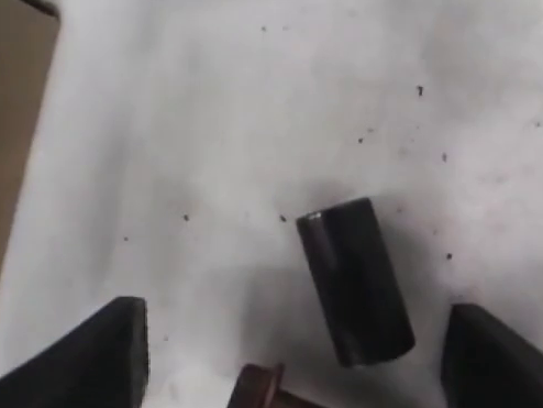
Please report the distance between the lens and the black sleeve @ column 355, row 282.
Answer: 117 millimeters.
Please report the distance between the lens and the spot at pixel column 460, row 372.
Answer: 109 millimeters.
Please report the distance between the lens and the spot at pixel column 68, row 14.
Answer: 148 millimeters.
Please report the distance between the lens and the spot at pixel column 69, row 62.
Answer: 148 millimeters.
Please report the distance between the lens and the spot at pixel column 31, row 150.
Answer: 150 millimeters.
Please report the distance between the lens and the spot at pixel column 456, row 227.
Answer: 127 millimeters.
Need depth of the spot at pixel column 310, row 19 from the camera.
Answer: 133 millimeters.
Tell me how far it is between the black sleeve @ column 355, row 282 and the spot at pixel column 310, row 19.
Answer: 65 millimeters.
